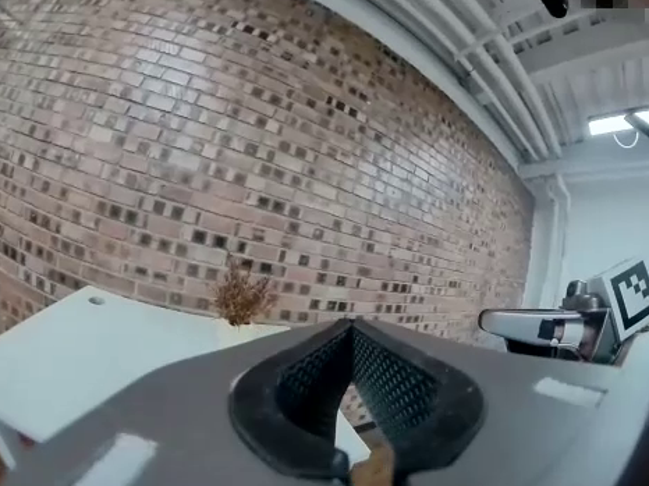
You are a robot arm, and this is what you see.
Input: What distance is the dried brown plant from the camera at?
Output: 54.0 centimeters or so.
